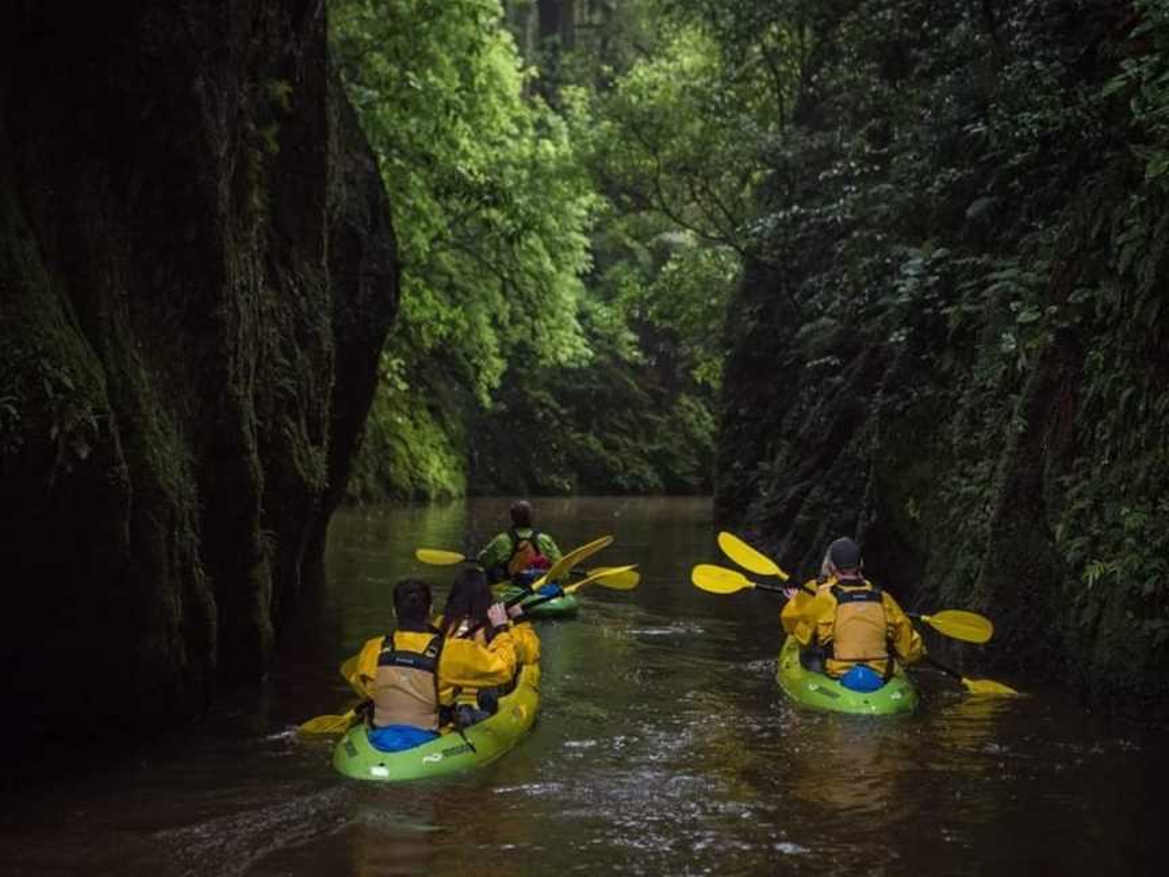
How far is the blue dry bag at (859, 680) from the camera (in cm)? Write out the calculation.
Edge pixels: (838, 679), (886, 679)
Actual size ≈ 34.7 cm
Apparent size = 886 - 838 = 48 px
Focal length ≈ 1340 px
Depth = focal length · actual size / apparent size = 1340 · 34.7 / 48 = 968.7 cm
